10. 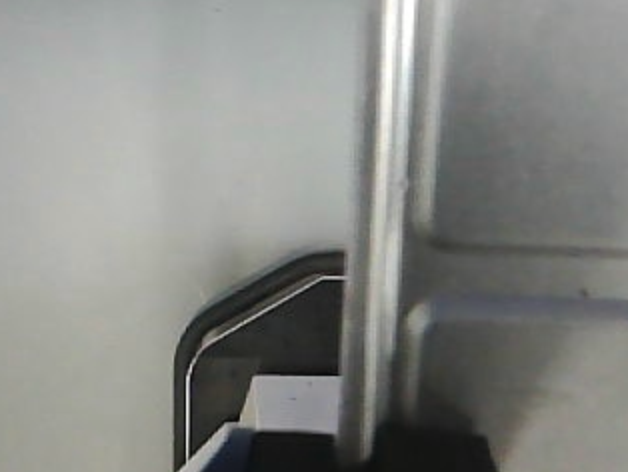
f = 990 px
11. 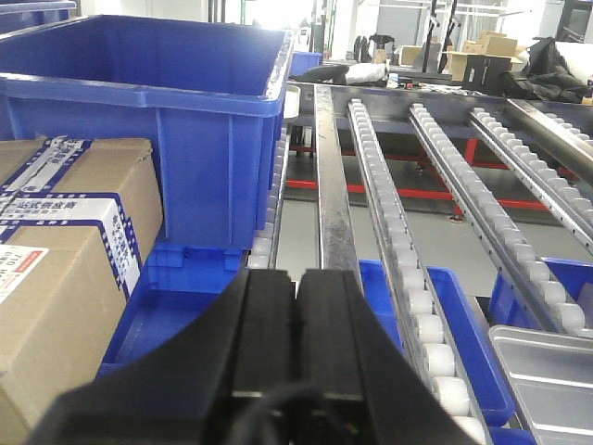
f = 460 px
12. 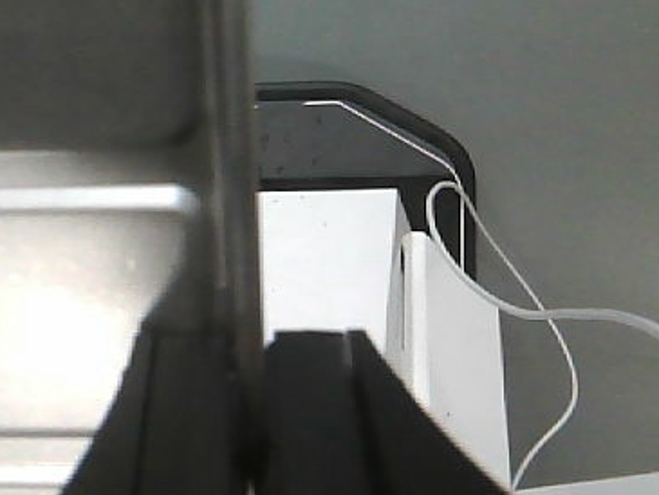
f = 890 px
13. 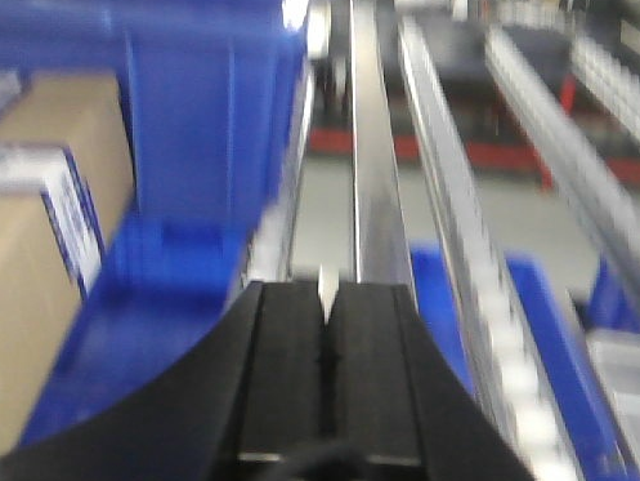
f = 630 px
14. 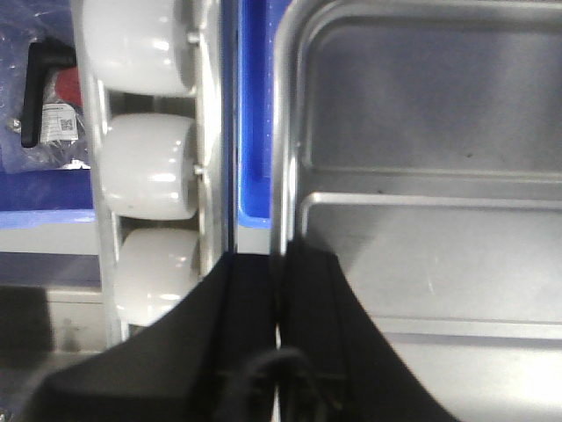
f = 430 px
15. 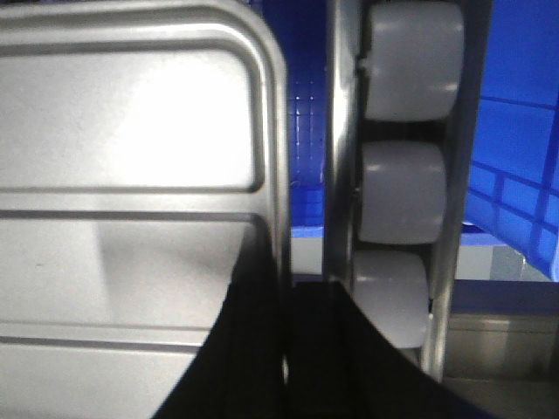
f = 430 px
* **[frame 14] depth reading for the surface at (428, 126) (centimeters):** 12
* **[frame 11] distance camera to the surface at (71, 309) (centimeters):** 25
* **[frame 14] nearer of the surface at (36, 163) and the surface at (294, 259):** surface at (294, 259)
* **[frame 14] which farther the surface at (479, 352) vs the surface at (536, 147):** surface at (479, 352)
